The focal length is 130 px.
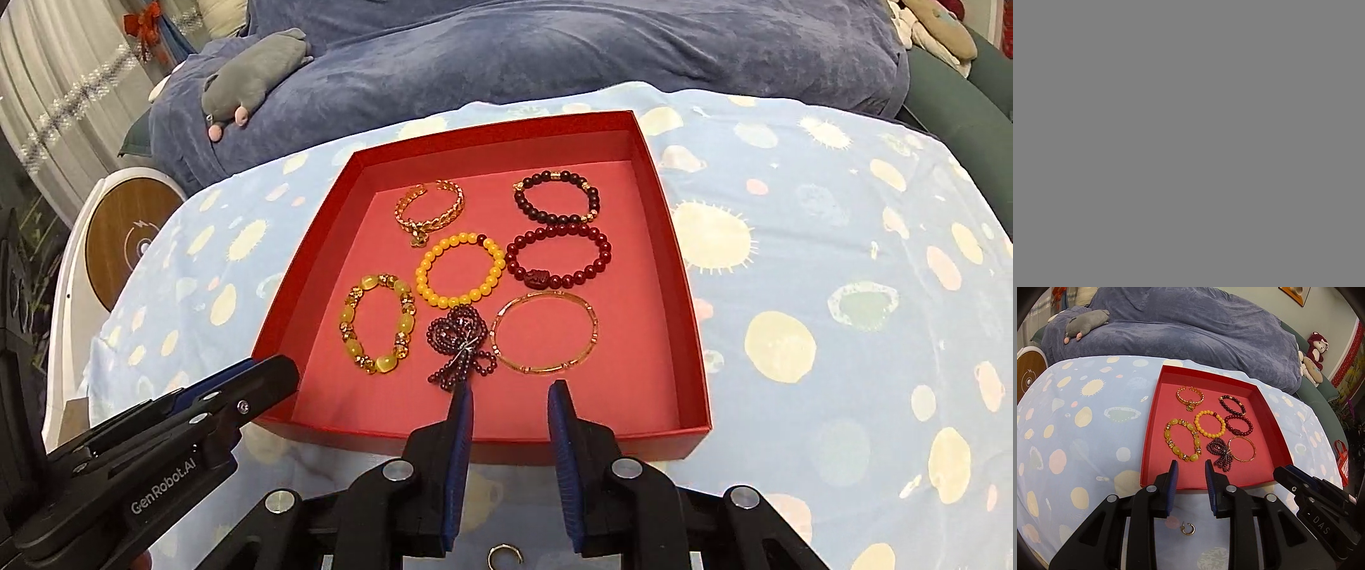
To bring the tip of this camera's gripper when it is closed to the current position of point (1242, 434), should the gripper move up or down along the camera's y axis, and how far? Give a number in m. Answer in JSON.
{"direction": "up", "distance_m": 0.024}

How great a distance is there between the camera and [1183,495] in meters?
0.167

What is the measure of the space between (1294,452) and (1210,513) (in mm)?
271

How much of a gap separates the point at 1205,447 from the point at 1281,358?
49.61 inches

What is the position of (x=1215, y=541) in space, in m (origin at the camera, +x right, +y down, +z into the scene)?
(0.034, 0.156, 0.134)

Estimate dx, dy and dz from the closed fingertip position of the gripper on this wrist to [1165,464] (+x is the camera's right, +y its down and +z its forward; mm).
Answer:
(-37, 18, 56)

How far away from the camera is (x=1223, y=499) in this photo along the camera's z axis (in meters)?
0.072

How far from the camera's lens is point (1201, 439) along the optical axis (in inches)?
8.98

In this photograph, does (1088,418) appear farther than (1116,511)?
Yes

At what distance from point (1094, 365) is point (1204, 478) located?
42.3 cm

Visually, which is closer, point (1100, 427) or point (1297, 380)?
point (1100, 427)

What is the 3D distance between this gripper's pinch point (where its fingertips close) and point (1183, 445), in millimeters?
84

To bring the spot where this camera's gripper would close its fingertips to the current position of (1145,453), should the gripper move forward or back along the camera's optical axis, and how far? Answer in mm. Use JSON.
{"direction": "forward", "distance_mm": 19}

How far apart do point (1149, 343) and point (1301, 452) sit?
0.868 m

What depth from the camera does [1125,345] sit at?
0.617 meters

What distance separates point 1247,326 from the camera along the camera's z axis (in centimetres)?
88.7

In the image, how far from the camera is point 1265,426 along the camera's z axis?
0.265 m

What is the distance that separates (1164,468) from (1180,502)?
5.3 centimetres

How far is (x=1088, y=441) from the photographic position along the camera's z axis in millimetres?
173

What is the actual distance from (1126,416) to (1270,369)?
102.6 cm

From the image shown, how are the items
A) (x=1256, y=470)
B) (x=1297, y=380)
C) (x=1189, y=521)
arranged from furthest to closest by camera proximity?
(x=1297, y=380), (x=1256, y=470), (x=1189, y=521)

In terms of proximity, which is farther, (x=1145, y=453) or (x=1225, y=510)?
(x=1145, y=453)

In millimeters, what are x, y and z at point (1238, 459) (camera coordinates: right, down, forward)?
(81, 54, 217)

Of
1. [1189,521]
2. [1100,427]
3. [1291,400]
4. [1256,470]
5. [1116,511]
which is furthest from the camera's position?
[1291,400]

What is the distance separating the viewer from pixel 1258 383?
0.422 meters

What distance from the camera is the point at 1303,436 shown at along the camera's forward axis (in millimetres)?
319

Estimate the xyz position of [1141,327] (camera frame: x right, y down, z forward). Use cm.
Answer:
(-35.8, -71.7, 70.2)
